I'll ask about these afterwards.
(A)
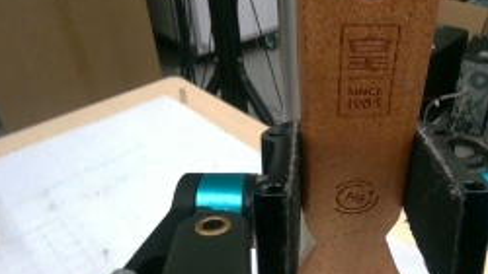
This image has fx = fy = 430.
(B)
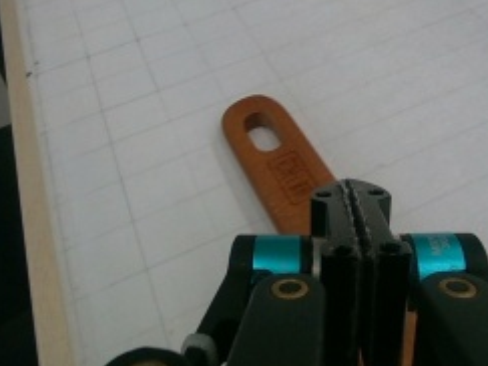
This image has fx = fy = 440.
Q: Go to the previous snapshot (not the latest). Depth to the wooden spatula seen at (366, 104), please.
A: 8.4 cm.
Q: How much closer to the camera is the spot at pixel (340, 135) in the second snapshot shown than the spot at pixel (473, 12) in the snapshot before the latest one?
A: 196.8 cm.
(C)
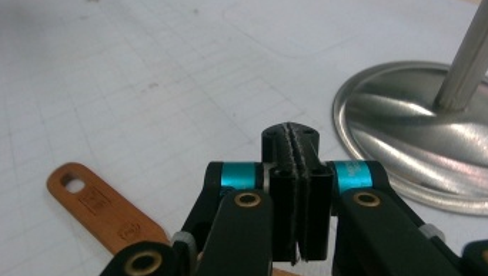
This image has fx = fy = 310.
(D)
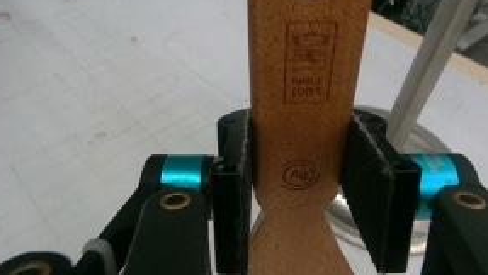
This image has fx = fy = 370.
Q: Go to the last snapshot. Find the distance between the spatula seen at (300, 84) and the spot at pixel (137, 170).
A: 22.3 cm.
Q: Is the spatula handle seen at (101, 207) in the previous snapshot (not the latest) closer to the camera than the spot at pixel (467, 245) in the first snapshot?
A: No.
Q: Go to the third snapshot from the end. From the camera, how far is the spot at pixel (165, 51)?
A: 20.7 cm.
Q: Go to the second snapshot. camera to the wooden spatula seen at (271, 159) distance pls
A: 15.0 cm.
